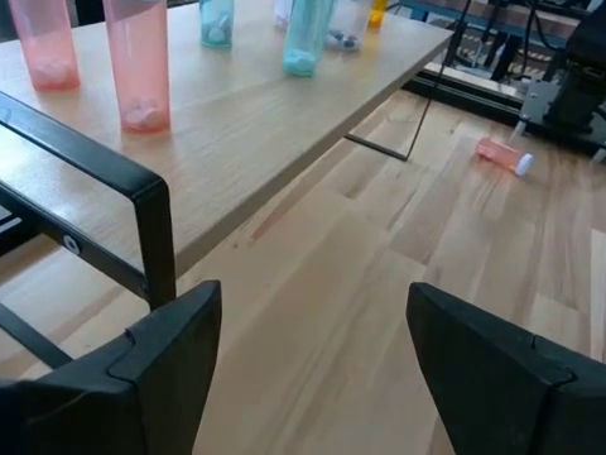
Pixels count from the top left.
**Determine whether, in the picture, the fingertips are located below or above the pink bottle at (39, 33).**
The fingertips appear below the pink bottle at (39, 33) in the picture.

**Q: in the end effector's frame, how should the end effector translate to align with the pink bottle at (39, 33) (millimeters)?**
That's 125 mm left and 77 mm up.

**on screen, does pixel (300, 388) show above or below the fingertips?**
Pixel (300, 388) appears below the fingertips in the 2D image.

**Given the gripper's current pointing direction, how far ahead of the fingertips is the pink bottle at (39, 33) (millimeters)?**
Around 112 mm forward.

